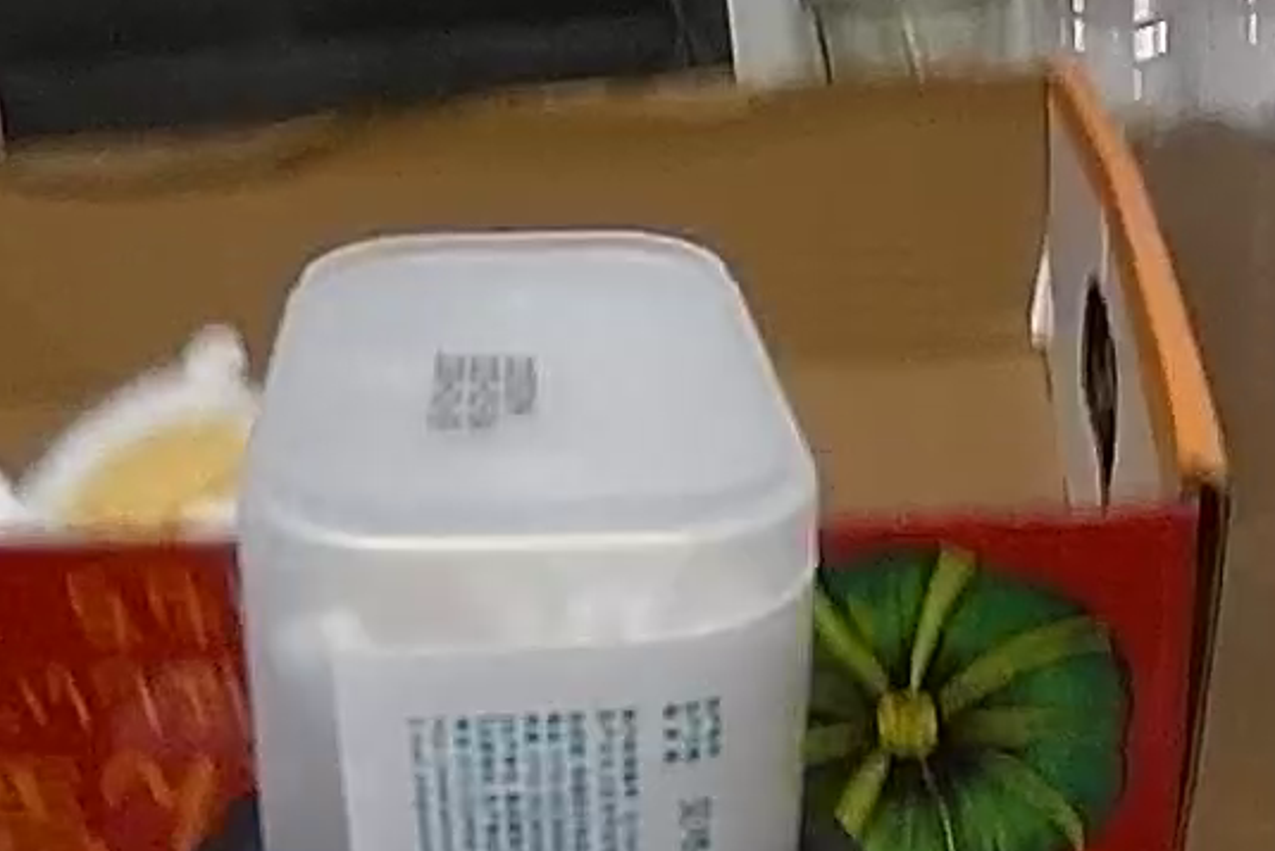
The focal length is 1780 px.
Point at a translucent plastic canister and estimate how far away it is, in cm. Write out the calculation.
Location: (530, 728)
Endpoints: (258, 775), (799, 775)
Size in the image = 799 - 258 = 541 px
True size ≈ 3.4 cm
Depth = focal length · true size / size in the image = 1780 · 3.4 / 541 = 11.2 cm
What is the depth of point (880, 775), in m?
0.221
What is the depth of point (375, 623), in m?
0.103
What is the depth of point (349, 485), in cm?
10.5
